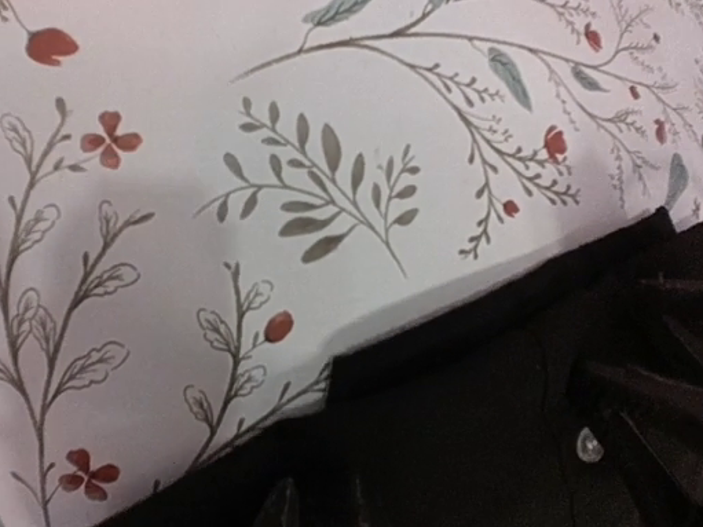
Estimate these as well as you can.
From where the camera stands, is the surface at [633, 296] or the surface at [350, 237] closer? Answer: the surface at [350, 237]
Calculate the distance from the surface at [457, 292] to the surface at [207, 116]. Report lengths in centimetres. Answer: 7.8 centimetres
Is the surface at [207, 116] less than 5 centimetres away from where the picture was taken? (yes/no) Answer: no
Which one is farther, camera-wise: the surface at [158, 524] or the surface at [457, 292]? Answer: the surface at [457, 292]
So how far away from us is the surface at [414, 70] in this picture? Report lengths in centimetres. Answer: 11.5 centimetres
